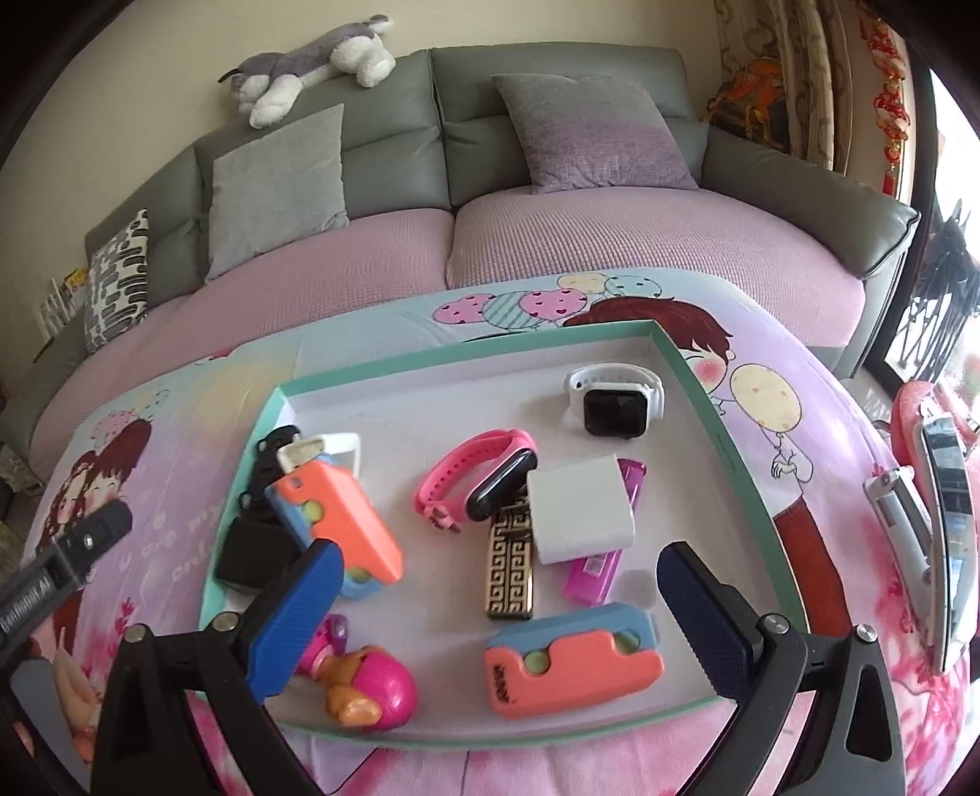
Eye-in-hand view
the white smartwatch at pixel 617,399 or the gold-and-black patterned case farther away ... The white smartwatch.
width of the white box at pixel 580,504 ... 0.042 m.
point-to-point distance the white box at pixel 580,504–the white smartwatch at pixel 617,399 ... 0.075 m.
